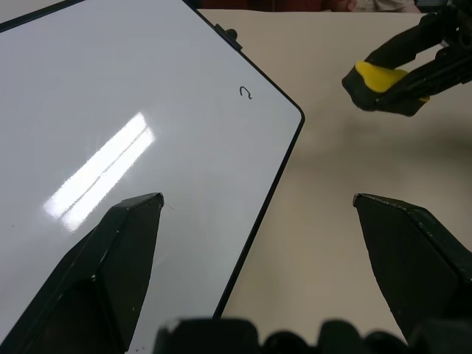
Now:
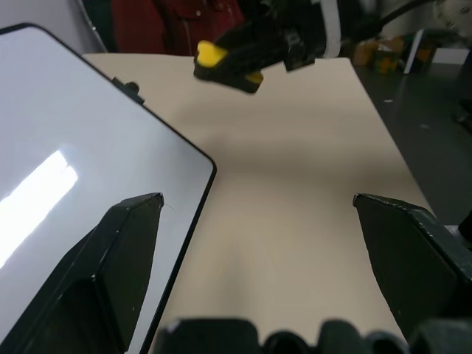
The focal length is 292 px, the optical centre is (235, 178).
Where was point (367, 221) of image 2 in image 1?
on the gripper
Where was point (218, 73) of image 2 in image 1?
moved
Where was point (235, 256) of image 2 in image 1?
[325, 209]
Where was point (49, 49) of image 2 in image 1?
out of view
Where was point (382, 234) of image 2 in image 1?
on the gripper
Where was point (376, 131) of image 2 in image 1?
out of view
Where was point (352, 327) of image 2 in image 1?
on the gripper
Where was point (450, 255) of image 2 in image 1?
on the gripper
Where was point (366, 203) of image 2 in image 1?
on the gripper
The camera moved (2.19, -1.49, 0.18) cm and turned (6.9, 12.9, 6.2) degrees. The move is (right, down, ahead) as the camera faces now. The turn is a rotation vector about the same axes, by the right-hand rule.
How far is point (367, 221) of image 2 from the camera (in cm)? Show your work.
Match in image 1: it moves with the camera, so can't triangulate
Depth by eye ≈ 9.6 cm
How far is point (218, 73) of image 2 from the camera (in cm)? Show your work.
Match in image 1: it moved, so can't triangulate
Depth by eye ≈ 25.3 cm
